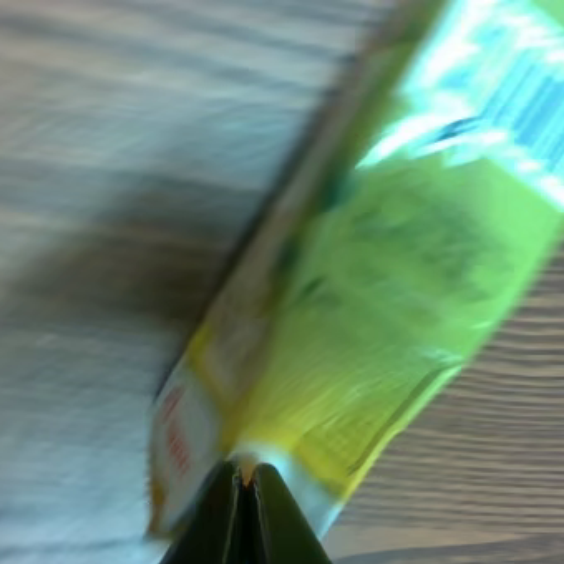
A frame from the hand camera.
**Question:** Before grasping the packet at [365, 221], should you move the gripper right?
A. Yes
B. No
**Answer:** A

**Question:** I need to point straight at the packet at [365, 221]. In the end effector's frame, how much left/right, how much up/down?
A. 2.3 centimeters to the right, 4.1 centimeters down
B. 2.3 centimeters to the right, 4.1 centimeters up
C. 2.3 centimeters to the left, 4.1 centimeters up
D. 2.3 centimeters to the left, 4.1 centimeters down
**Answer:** B

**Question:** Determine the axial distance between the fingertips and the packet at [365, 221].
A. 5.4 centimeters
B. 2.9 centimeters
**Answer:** B

